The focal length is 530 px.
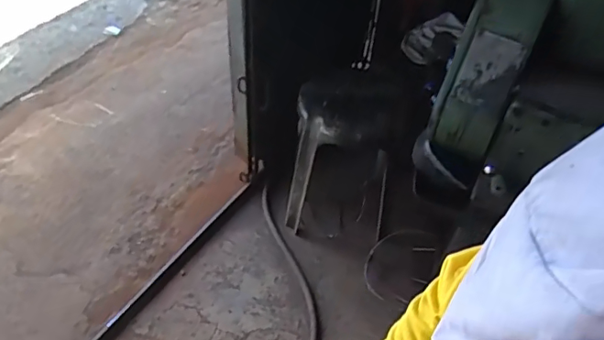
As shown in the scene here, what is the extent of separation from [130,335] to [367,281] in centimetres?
69.7

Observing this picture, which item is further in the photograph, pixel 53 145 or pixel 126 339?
pixel 53 145

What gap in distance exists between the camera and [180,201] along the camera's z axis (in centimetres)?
181.6

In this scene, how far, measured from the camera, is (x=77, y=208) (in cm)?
178.6

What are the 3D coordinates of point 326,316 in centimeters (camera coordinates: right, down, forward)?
(7.4, 43.3, 152.2)

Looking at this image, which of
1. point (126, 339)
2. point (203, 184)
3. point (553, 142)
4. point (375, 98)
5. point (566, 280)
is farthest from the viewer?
point (203, 184)

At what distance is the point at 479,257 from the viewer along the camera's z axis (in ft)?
0.993

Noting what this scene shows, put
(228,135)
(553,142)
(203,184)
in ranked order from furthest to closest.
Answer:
1. (228,135)
2. (203,184)
3. (553,142)

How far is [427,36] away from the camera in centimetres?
163.2

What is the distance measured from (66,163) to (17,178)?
0.210 m

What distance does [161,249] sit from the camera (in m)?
1.659

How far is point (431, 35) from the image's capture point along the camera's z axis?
5.331 feet

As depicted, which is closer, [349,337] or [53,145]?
[349,337]

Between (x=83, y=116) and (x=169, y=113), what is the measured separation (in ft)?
1.360

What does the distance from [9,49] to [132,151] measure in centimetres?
104.5

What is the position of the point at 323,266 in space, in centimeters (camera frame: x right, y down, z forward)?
(6.9, 29.8, 160.6)

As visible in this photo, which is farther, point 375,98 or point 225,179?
point 225,179

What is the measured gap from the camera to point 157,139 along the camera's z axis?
2070mm

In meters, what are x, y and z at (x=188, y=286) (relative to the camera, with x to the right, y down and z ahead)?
(-0.336, 0.347, 1.554)

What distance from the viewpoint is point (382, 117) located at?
5.483 ft

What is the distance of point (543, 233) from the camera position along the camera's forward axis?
0.754 ft

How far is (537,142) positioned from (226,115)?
4.346 feet

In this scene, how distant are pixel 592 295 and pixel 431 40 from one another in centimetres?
152.5
